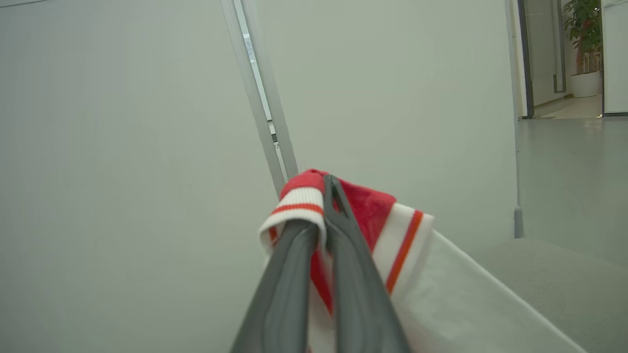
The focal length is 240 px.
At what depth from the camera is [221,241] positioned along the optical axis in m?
0.67

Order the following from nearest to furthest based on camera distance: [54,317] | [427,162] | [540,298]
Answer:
[540,298] < [54,317] < [427,162]

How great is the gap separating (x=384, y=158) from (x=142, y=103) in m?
0.70

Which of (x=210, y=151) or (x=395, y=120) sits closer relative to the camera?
(x=210, y=151)

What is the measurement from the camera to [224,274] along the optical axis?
27.19 inches

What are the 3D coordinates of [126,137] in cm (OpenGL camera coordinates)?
(-44.5, 7.2, -55.3)

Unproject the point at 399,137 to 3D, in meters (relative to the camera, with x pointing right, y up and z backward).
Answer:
(0.293, 0.107, -0.818)

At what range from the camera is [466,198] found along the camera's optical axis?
0.96 metres

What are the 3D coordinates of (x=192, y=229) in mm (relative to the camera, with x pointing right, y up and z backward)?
(-331, -166, -641)

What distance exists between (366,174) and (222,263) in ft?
1.71

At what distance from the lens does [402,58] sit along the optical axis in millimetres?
771

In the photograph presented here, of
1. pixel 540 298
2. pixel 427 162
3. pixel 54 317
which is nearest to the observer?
pixel 540 298

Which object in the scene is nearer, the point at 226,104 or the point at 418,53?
the point at 226,104

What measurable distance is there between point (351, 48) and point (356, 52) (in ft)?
0.07

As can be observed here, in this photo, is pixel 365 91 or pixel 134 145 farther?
pixel 365 91

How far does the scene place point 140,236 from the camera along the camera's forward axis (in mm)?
601

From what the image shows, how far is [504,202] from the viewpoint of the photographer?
103.5 centimetres

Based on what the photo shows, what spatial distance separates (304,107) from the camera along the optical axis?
695mm

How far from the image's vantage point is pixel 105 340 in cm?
61.0

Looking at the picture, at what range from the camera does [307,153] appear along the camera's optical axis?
721 millimetres

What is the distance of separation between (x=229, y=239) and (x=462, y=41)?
1.03 meters

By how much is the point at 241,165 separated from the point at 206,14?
0.38m

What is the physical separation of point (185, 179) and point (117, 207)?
0.558 feet
